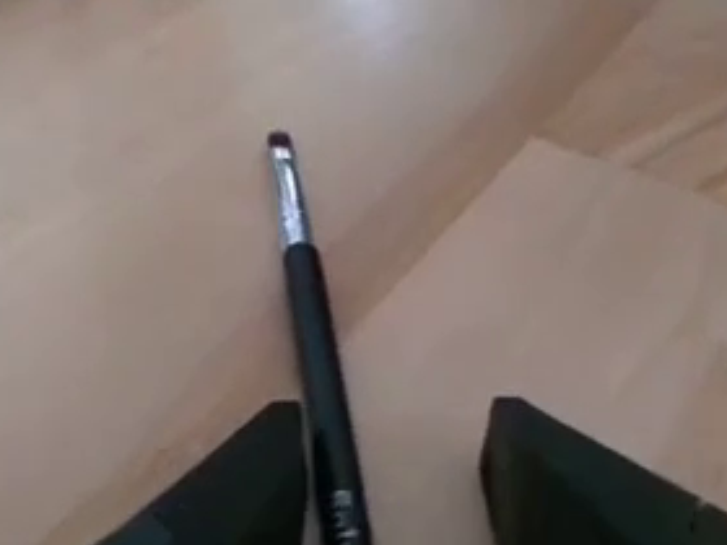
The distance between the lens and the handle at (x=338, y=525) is 0.101 m.
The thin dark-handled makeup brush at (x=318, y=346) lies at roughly 0.120 m from the camera.
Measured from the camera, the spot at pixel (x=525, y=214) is 0.144 m away.
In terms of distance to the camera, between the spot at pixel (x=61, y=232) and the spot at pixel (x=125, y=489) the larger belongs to the spot at pixel (x=61, y=232).
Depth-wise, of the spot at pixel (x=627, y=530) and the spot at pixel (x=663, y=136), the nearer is the spot at pixel (x=627, y=530).
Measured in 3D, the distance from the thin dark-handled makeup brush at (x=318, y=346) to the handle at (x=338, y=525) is 0.028 m.
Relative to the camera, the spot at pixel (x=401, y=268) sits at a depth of 0.137 m.
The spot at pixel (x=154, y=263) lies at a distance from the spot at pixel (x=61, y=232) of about 0.018 m.
